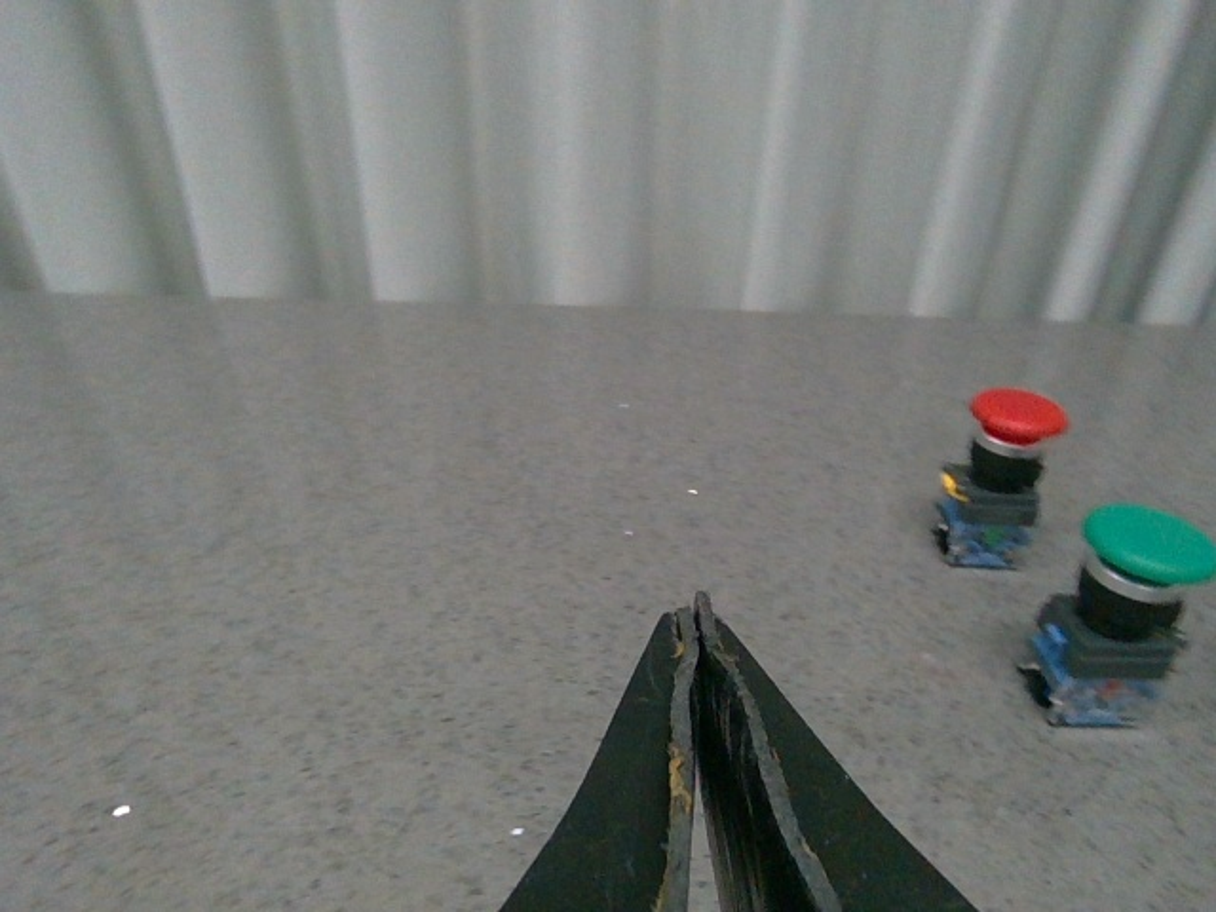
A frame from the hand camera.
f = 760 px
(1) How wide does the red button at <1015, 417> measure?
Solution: I'd say 0.038 meters.
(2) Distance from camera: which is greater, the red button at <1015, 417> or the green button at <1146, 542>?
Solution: It's the red button.
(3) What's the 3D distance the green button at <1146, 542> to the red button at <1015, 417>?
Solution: The distance is about 0.083 meters.
